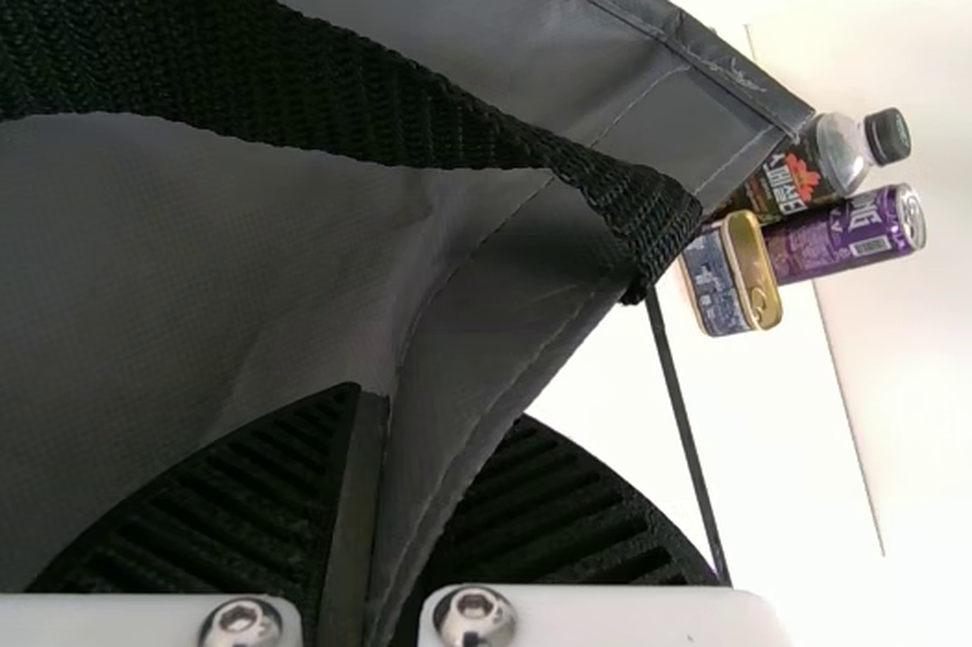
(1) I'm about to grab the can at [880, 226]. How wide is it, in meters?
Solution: About 0.047 m.
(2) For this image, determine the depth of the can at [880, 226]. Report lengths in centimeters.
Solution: About 51.8 cm.
